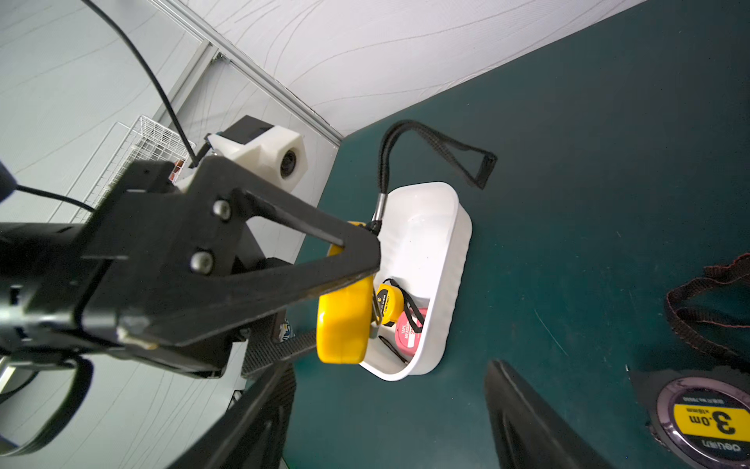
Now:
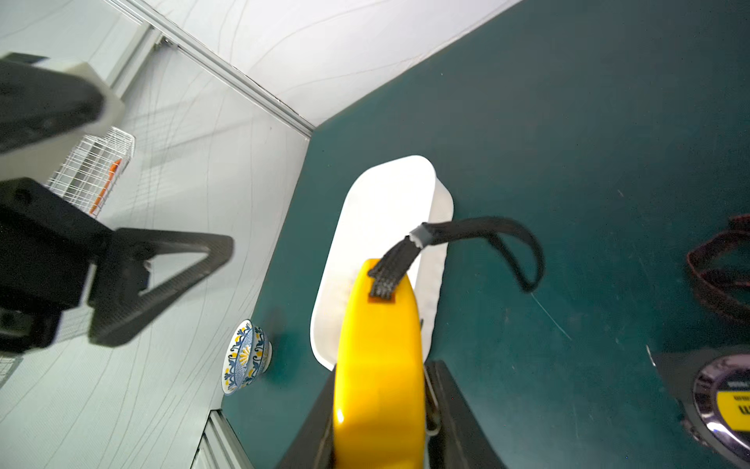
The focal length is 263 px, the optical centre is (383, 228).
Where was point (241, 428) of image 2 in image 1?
hidden
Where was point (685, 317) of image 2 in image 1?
[661, 345]
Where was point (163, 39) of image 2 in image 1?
[219, 54]
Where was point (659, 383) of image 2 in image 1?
[635, 396]
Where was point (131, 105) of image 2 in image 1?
[188, 112]
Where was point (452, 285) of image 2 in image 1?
[466, 298]
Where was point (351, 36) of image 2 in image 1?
[387, 62]
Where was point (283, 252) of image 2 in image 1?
[309, 252]
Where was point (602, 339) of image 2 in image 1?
[592, 356]
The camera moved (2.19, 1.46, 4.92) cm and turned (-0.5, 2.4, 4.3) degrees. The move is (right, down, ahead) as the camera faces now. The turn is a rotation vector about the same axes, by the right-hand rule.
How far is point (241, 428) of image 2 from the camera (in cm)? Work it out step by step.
Match in image 1: hidden, so can't triangulate
Estimated depth ≈ 48.7 cm
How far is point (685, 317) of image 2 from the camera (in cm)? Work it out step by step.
Match in image 1: (661, 345)
Lens distortion: small
With the camera's turn undone = (661, 345) rotated by (0.5, -2.4, -4.3) degrees = (645, 318)
Shift in x = 645 - 685 = -40 px
Pixels from centre = 645 - 383 = 262 px
Depth = (focal length · move right - pixels from centre · move ahead) / shift = (263 · 2.19 - 262 · 4.92) / (-40) = (575.97 - 1289.04) / (-40) = -713.07 / (-40) = 17.8 cm
